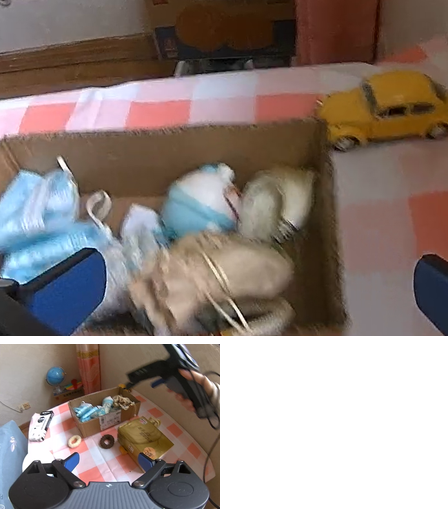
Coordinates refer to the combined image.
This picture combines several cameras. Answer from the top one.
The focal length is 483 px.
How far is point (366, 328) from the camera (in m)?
0.263
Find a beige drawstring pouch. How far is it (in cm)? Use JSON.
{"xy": [213, 276], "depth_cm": 21.6}
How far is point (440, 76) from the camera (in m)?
0.413
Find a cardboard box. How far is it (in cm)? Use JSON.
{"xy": [148, 154], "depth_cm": 30.7}
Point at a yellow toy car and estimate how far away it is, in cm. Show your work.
Pixel: (391, 108)
Edge pixels: (383, 71), (393, 141)
Size in pixels = √((393 − 383)² + (141 − 71)²) = 71 px
Real size ≈ 5.3 cm
Distance = focal length × real size ÷ size in pixels = 483 × 5.3 ÷ 71 = 36.1 cm
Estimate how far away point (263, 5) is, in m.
0.964
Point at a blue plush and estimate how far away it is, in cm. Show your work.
Pixel: (201, 202)
Edge pixels: (162, 207), (237, 195)
Size in pixels = √((237 − 162)² + (207 − 195)²) = 76 px
Real size ≈ 4.6 cm
Distance = focal length × real size ÷ size in pixels = 483 × 4.6 ÷ 76 = 29.2 cm
